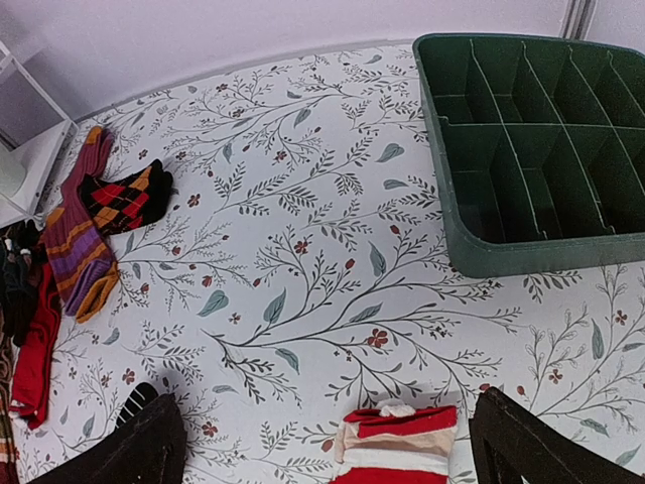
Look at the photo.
(1) What distance separates the green divided tray at pixel 524,151 from the camera in mm? Reply in plain English.
Solution: The green divided tray at pixel 524,151 sits about 274 mm away.
(2) What distance separates point 127,324 from the camera in mm? Reply in plain English.
Solution: Point 127,324 sits about 309 mm away.
(3) What distance separates point 252,337 from the camera in mm? Reply in plain English.
Solution: Point 252,337 sits about 281 mm away.
(4) What distance separates point 532,312 from the camera in mm? Reply in plain English.
Solution: Point 532,312 sits about 243 mm away.
(5) What distance separates point 97,17 from the camera in mm? Reply in plain English.
Solution: Point 97,17 sits about 374 mm away.
(6) What distance separates point 465,418 from the camera in mm? Reply in plain English.
Solution: Point 465,418 sits about 220 mm away.
(7) Distance of point 500,250 from the lens in mm? Reply in plain English.
Solution: Its depth is about 197 mm.
